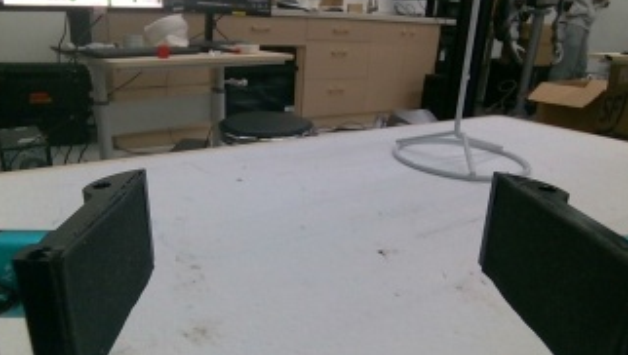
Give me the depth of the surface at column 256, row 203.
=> 31.9 cm
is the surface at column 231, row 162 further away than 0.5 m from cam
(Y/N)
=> N
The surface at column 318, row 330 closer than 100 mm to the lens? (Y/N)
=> N
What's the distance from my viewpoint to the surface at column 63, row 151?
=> 211.0 cm
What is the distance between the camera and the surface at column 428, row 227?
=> 30.7 cm
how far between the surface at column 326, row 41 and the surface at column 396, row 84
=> 65.7 cm
